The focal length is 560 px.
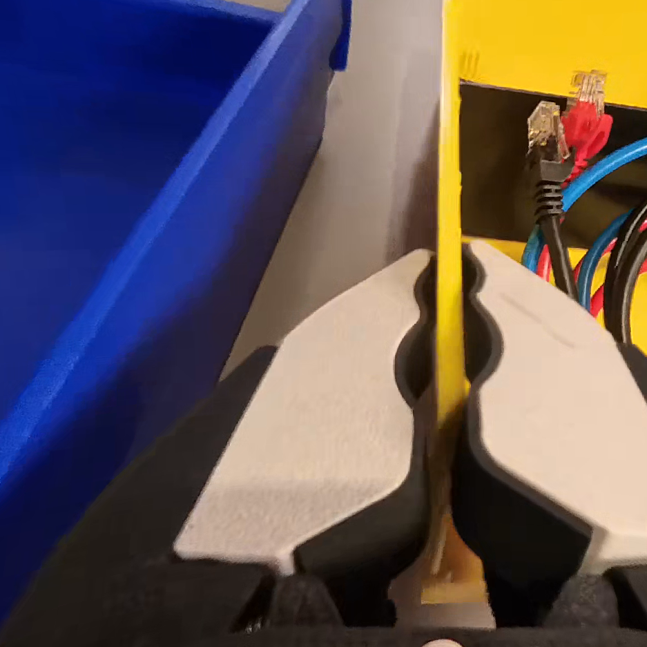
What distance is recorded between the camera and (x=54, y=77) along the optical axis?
1.030 ft

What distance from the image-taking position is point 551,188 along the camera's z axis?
161 millimetres

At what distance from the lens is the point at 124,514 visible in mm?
77

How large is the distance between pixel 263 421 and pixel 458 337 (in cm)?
4.5

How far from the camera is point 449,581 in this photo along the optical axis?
0.428 feet

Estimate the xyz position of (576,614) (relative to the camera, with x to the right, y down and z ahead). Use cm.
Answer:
(2.7, 3.0, 5.4)

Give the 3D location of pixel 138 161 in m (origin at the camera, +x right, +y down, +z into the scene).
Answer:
(-0.077, -0.075, 0.278)

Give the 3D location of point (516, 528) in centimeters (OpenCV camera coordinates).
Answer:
(2.5, 2.5, 6.6)

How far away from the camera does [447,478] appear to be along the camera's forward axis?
0.109 meters

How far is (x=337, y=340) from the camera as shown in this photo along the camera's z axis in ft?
0.325

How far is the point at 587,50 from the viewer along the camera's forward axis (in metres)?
0.275

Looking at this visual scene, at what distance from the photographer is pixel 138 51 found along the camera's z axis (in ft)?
0.955

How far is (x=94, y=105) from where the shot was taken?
0.991 feet
